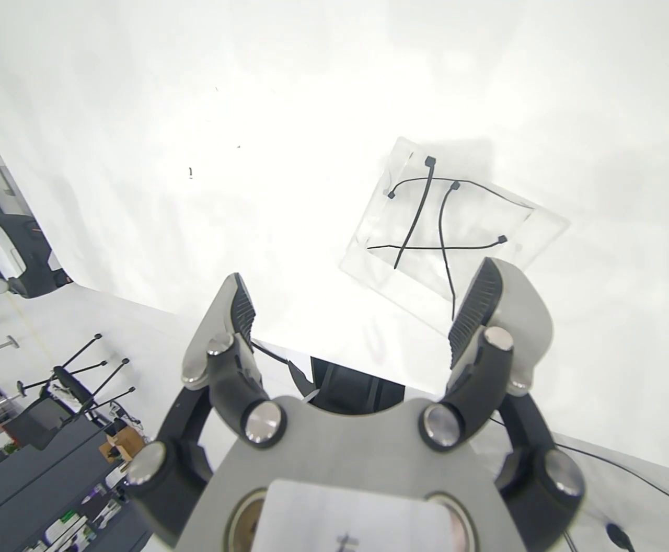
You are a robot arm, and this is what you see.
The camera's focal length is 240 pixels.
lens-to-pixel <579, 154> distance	130 mm.
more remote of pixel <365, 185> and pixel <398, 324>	Pixel <398, 324>.
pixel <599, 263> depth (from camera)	145 mm.
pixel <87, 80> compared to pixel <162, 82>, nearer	Pixel <162, 82>.
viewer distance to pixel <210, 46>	189 mm.
